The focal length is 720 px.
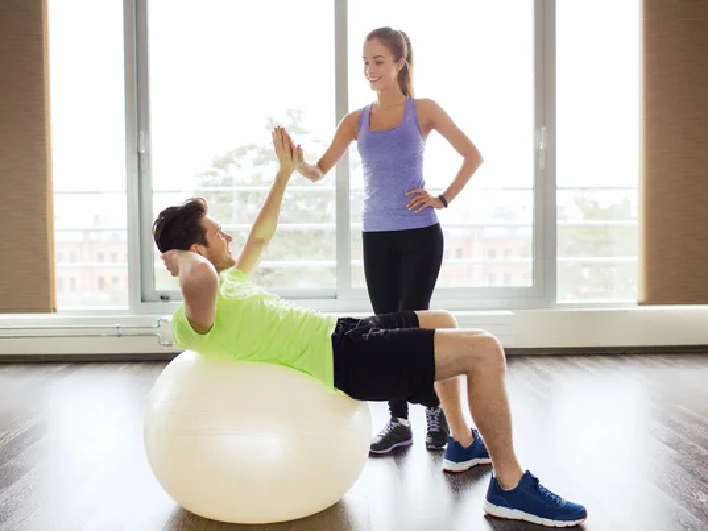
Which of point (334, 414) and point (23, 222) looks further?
point (23, 222)

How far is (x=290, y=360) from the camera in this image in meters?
1.79

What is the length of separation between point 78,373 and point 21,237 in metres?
0.88

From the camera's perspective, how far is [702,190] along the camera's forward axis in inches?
165

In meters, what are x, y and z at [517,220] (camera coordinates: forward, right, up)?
(4.42, 1.00, 0.27)

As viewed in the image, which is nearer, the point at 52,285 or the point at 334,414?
the point at 334,414

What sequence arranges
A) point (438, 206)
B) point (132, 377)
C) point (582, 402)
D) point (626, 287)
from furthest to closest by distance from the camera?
point (626, 287) → point (132, 377) → point (582, 402) → point (438, 206)

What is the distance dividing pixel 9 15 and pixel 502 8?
2836 mm

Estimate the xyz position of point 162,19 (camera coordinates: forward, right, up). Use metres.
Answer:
(4.25, -1.13, 1.46)

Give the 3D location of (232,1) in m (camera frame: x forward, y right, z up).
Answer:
(4.28, -0.72, 1.57)

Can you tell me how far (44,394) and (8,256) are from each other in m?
1.13

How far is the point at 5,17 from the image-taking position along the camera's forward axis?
4027mm

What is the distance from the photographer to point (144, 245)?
424 cm

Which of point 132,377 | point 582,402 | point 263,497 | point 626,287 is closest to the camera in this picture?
point 263,497

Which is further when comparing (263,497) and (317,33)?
(317,33)

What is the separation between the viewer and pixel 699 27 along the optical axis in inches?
163

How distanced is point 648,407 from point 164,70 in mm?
3184

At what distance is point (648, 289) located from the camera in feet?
13.7

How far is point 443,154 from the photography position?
4.35 metres

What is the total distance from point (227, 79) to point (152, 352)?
1.68 metres

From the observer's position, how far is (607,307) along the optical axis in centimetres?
438

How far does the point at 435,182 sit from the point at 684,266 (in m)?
1.52

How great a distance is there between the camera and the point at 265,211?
6.85 feet
